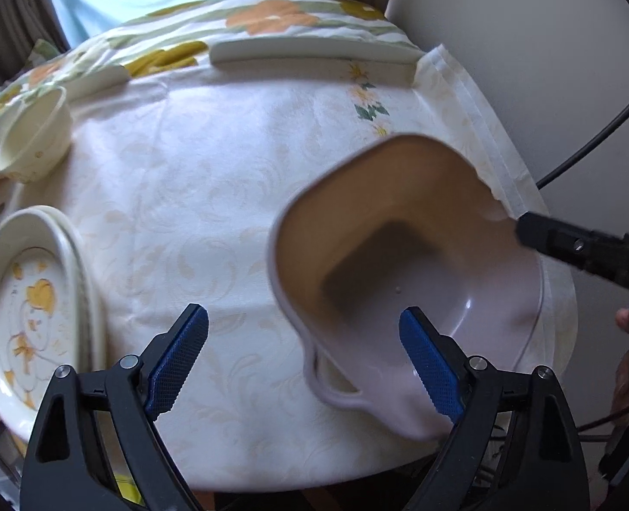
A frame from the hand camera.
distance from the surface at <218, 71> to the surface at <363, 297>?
0.269 metres.
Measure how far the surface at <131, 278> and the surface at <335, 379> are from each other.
0.153 metres.
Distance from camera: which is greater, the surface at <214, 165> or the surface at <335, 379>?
The surface at <214, 165>.
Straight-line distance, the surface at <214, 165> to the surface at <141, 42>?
0.846 metres.
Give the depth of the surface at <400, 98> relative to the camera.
0.246 metres.
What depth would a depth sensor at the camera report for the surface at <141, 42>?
0.512 metres.
